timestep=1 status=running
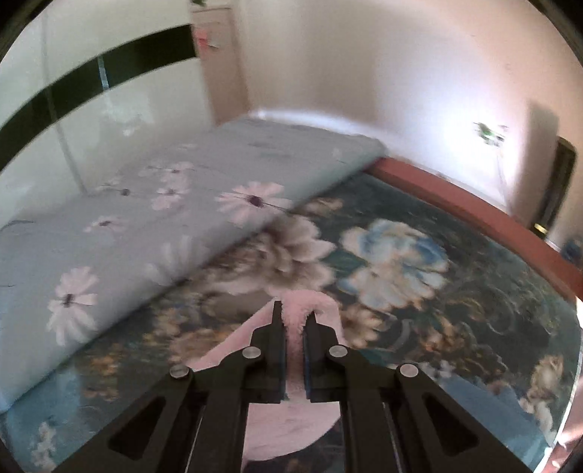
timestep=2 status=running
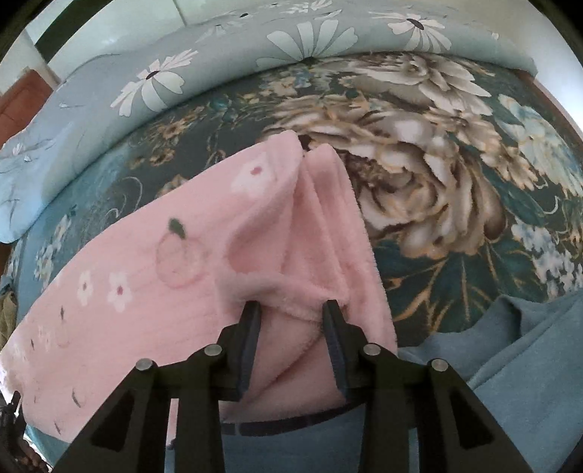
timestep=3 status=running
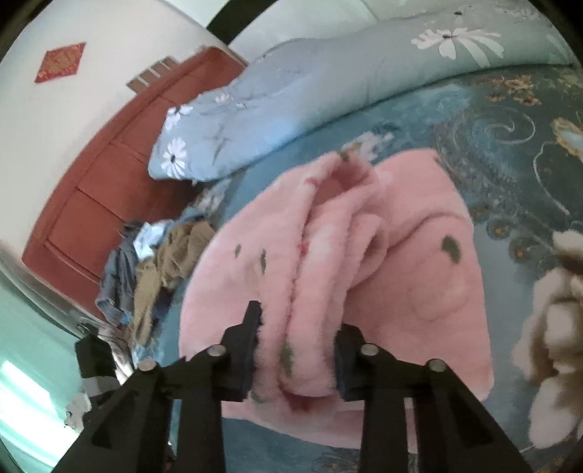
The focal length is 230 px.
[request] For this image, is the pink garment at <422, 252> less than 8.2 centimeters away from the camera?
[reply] No
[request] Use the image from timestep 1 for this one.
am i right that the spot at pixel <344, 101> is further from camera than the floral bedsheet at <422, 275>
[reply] Yes
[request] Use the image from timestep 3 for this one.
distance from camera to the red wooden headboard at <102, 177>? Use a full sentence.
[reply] The range from the camera to the red wooden headboard at <102, 177> is 74.2 centimeters.
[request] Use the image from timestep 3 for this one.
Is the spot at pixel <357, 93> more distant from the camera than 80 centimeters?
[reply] No
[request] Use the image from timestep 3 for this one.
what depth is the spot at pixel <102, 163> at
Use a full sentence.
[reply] The z-distance from the camera to the spot at pixel <102, 163> is 74.6 centimeters.
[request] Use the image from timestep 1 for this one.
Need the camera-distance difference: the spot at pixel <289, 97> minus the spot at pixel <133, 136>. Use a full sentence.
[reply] The spot at pixel <289, 97> is more remote from the camera than the spot at pixel <133, 136> by 104.4 centimeters.
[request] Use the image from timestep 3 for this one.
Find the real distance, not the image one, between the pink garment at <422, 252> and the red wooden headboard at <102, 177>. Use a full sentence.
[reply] The pink garment at <422, 252> and the red wooden headboard at <102, 177> are 114.0 centimeters apart.
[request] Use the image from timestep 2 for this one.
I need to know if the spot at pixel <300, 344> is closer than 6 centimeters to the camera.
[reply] No
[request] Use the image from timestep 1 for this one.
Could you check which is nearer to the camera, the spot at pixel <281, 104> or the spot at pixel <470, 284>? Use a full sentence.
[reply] Between the spot at pixel <281, 104> and the spot at pixel <470, 284>, the one more in the foreground is the spot at pixel <470, 284>.
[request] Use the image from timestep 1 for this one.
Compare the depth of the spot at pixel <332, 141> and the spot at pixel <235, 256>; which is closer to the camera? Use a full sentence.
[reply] In the depth comparison of the spot at pixel <332, 141> and the spot at pixel <235, 256>, the closer one is the spot at pixel <235, 256>.
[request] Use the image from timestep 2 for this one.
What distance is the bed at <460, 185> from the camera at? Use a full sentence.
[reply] Seen from the camera, the bed at <460, 185> lies at a depth of 15.8 centimeters.
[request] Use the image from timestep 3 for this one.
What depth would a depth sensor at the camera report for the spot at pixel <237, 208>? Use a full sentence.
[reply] Seen from the camera, the spot at pixel <237, 208> lies at a depth of 51.7 centimeters.
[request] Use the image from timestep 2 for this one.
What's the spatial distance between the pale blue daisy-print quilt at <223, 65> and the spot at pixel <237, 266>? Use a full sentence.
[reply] The distance from the pale blue daisy-print quilt at <223, 65> to the spot at pixel <237, 266> is 31.4 centimeters.
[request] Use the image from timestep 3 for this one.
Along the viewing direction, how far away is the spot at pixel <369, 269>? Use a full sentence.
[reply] Seen from the camera, the spot at pixel <369, 269> lies at a depth of 11.9 centimeters.
